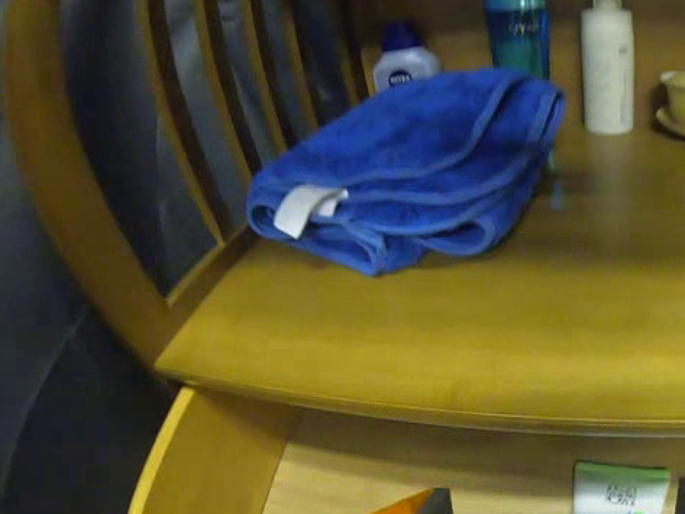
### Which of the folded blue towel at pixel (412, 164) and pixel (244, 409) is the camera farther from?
pixel (244, 409)

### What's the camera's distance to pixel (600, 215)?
~9.5 inches

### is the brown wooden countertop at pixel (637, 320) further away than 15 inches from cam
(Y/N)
N

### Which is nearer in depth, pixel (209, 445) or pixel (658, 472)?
pixel (658, 472)

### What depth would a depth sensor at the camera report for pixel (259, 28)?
~12.8 inches

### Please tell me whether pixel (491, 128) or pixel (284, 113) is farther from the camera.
pixel (284, 113)

